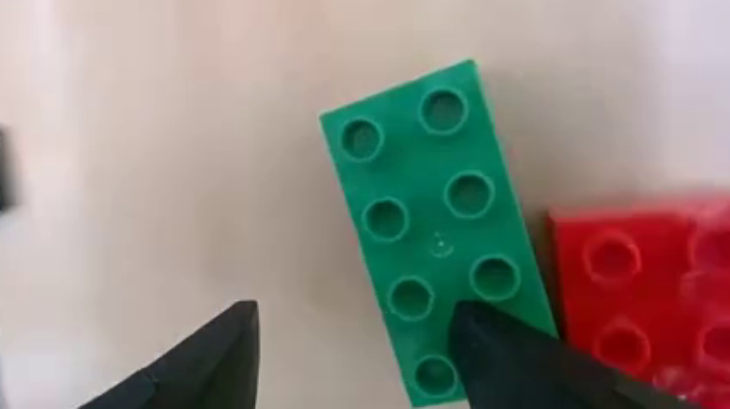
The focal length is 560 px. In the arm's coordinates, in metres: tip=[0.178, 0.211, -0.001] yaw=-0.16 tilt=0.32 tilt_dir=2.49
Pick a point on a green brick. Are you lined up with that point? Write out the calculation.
Green brick: pixel (441, 233)
Where the gripper would land: (361, 319)
Gap right in the picture ≈ 0.015 m
Gap up in the picture ≈ 0.021 m
Picture right, in the arm's axes = (cos(yaw), sin(yaw)) = (cos(-0.16), sin(-0.16)) = (0.987, -0.159)
Picture up, in the arm's axes = (-sin(yaw), cos(yaw)) = (0.159, 0.987)
Move = gap right · picture right + gap up · picture up = 0.015 · (0.987, -0.159) + 0.021 · (0.159, 0.987) = (0.018, 0.018) m
New position = tip + move = (0.178, 0.211) + (0.018, 0.018) = (0.196, 0.229) m
Length of the move = √(0.018² + 0.018²) = 0.025 m
Lined up (within 0.02 m)? 0.025 ≥ 0.02, so no
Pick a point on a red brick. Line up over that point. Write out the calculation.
Red brick: pixel (672, 314)
Where the gripper would land: (361, 319)
Gap right in the picture ≈ 0.053 m
Gap up in the picture ≈ 0.008 m
Picture right, in the arm's axes = (cos(yaw), sin(yaw)) = (cos(-0.16), sin(-0.16)) = (0.987, -0.159)
Picture up, in the arm's axes = (-sin(yaw), cos(yaw)) = (0.159, 0.987)
Move = gap right · picture right + gap up · picture up = 0.053 · (0.987, -0.159) + 0.008 · (0.159, 0.987) = (0.054, -0.001) m
New position = tip + move = (0.178, 0.211) + (0.054, -0.001) = (0.232, 0.210) m
Length of the move = √(0.054² + (-0.001)²) = 0.054 m
Lined up already (within 0.02 m)? 0.054 ≥ 0.02, so no
